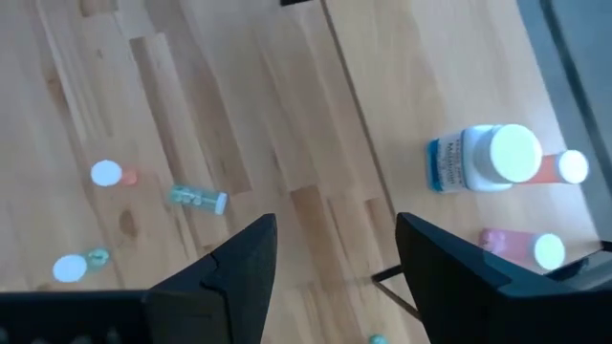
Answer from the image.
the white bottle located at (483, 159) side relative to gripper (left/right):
right
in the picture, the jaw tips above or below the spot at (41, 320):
above
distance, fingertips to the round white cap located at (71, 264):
323 mm
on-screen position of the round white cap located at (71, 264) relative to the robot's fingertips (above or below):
below
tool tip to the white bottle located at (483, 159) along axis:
103 mm
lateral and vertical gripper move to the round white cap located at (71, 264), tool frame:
left: 250 mm, down: 134 mm
